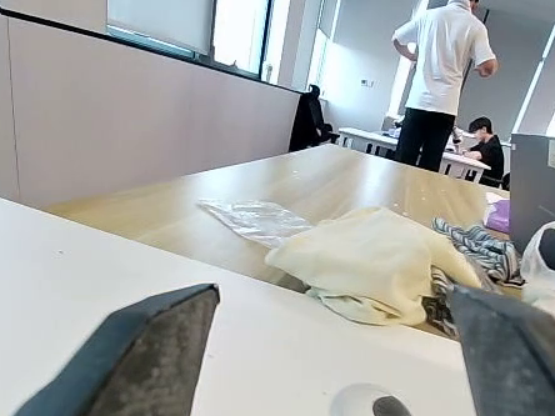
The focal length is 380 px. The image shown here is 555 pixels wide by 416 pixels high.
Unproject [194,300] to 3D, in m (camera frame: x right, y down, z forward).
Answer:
(-0.018, 0.021, 0.085)

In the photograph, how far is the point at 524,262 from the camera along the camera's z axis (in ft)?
1.497

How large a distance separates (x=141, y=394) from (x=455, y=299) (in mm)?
73

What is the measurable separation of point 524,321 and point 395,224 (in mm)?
341

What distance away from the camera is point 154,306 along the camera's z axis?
7.4cm

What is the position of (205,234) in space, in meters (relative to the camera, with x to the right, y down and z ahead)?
(-0.090, 0.035, 0.491)

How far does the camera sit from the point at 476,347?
7.4cm

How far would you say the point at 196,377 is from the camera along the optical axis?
85mm

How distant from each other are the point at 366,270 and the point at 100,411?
319 mm

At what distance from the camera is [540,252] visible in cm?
43.7

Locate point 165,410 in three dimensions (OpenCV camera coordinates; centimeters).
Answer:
(-2.1, 3.8, 7.0)

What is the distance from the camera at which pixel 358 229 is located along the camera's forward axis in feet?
1.302

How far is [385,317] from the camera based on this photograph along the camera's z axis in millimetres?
348

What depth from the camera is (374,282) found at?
34.9 cm

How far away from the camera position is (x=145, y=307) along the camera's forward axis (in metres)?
0.074
